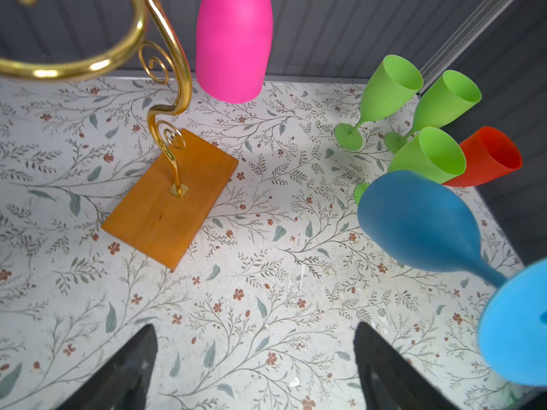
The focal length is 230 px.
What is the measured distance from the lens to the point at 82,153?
359 mm

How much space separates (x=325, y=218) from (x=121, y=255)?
0.356m

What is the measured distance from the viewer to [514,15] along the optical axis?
0.598 metres

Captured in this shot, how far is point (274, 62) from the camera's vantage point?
578 millimetres

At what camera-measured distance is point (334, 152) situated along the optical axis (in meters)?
0.537

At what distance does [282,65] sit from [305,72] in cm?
7.7

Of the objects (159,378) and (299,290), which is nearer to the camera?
(159,378)

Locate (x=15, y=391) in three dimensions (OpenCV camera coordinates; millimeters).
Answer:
(-292, 197, 236)

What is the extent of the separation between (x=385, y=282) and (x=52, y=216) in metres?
0.559

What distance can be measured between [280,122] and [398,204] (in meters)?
0.362

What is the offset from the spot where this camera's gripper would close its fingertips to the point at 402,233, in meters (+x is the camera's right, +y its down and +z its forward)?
(0.121, -0.027, 0.119)

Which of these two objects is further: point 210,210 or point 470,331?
point 470,331

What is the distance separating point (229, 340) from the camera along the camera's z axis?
0.326 meters

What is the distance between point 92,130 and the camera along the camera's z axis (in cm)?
37.9

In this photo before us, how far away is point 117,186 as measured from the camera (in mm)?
359

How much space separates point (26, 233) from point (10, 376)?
163 mm

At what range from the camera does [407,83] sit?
0.463 metres

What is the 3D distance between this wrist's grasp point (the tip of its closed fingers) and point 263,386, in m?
0.290

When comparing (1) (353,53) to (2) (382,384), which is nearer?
(2) (382,384)

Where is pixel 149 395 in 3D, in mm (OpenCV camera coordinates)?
(-155, 222, 274)

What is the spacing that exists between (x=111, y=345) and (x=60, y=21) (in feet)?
1.655

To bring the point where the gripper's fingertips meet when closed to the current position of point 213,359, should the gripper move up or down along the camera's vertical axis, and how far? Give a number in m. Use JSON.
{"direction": "down", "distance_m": 0.149}

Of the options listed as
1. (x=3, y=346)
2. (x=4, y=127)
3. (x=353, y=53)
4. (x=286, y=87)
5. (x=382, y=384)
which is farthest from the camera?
(x=353, y=53)

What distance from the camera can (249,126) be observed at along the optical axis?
491 millimetres

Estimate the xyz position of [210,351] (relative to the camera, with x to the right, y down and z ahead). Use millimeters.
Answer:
(-88, 190, 313)

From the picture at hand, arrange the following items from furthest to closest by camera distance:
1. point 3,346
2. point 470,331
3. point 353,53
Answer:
point 353,53 > point 470,331 > point 3,346

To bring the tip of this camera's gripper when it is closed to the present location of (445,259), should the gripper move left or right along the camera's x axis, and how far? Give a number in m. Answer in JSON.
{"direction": "right", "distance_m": 0.140}
